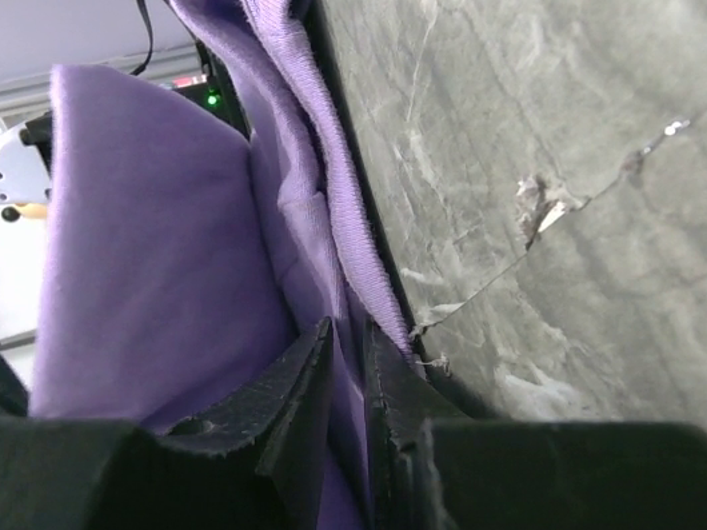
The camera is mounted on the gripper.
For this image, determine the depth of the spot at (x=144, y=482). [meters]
Roughly 0.037 meters.
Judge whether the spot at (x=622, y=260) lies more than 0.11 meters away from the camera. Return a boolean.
False
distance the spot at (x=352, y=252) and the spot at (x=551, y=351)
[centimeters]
Roughly 6.9 centimeters.
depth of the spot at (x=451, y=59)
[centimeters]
Roughly 6.8 centimeters.
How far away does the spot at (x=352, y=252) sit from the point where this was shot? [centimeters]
Roughly 12.7 centimeters.
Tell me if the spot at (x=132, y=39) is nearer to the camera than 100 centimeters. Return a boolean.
True
